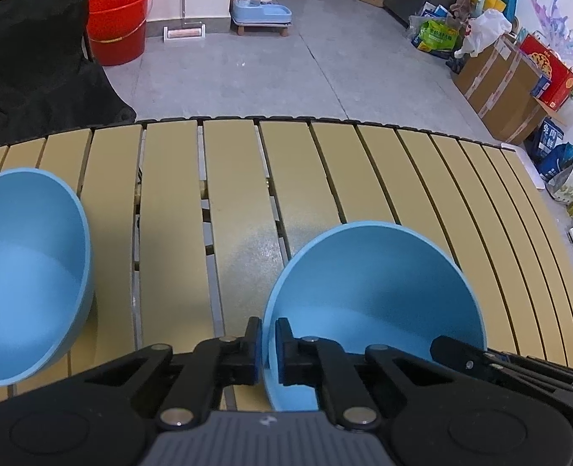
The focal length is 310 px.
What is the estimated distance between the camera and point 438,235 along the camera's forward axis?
0.295m

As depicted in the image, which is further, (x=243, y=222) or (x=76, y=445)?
(x=243, y=222)

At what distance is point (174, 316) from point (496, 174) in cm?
45.1

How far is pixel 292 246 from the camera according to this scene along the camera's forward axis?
253 millimetres

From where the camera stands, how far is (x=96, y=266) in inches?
8.24

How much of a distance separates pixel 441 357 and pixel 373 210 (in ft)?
0.503

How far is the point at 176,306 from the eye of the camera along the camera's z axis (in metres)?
0.210

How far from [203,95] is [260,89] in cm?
22.1

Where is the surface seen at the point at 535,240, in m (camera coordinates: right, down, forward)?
(0.350, 0.005, 0.339)

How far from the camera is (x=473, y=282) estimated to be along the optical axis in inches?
10.92

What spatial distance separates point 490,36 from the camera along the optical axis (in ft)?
3.850

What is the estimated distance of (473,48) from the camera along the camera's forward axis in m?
1.311

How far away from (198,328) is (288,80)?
3.962ft

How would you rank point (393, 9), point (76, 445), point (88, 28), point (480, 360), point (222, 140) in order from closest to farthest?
point (76, 445), point (480, 360), point (222, 140), point (88, 28), point (393, 9)

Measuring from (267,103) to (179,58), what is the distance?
0.477m

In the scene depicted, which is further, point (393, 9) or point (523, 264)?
point (393, 9)

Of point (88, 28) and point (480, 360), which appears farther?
point (88, 28)

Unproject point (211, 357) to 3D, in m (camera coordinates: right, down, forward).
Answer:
(-0.022, 0.037, 0.086)

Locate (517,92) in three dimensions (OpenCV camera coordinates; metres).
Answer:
(1.197, -0.738, 1.171)

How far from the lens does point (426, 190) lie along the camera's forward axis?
32.5 centimetres

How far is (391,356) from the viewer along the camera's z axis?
85mm

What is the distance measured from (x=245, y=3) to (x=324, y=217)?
4.883 ft

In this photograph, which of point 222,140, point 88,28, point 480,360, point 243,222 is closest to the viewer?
point 480,360
